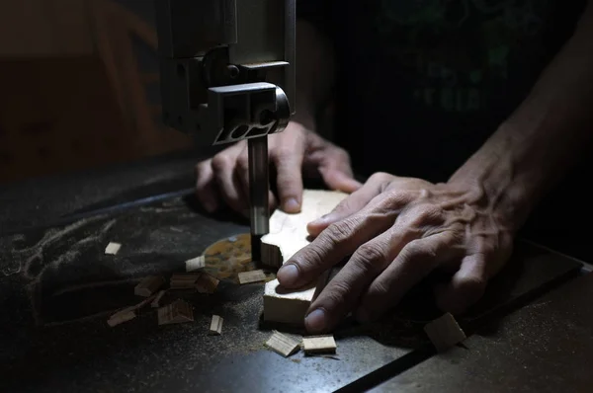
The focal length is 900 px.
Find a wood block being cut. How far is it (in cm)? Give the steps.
Pixel: (286, 248)
Edges: (277, 321), (309, 190)
Size in pixels = sqrt((309 - 277)^2 + (321 - 190)^2) = 135 px
Physical size: about 10.0 cm
Depth = focal length * physical size / size in pixels = 900 * 10.0 / 135 = 66.7 cm
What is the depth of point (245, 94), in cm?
55.2
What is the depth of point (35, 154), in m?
0.869
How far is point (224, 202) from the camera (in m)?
0.783
